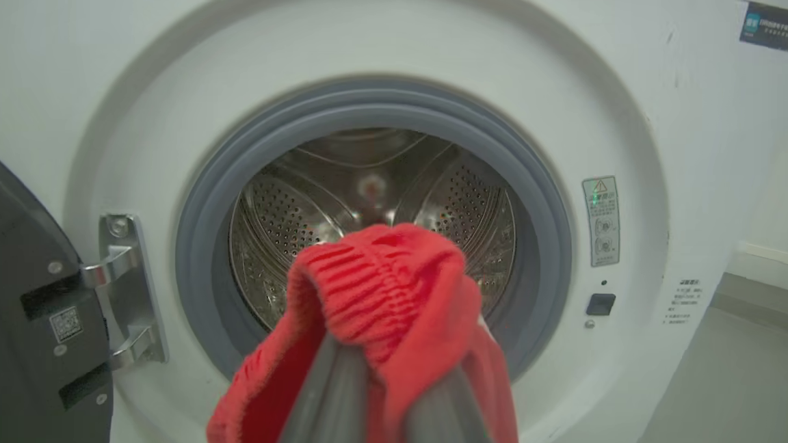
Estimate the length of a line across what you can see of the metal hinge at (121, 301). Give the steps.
True size: about 12.2 cm
Edges: (103, 216), (134, 362)
Size in pixels = sqrt((134 - 103)^2 + (362 - 216)^2) = 149 px
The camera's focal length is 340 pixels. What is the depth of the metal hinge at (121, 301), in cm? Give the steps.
Distance from the camera = focal length * true size / size in pixels = 340 * 12.2 / 149 = 27.8 cm
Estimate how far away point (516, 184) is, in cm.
26.1
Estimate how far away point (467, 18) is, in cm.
21.6
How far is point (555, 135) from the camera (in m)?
0.250
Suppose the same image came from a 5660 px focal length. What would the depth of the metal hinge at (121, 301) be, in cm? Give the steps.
Distance from the camera = focal length * true size / size in pixels = 5660 * 12.2 / 149 = 463.4 cm
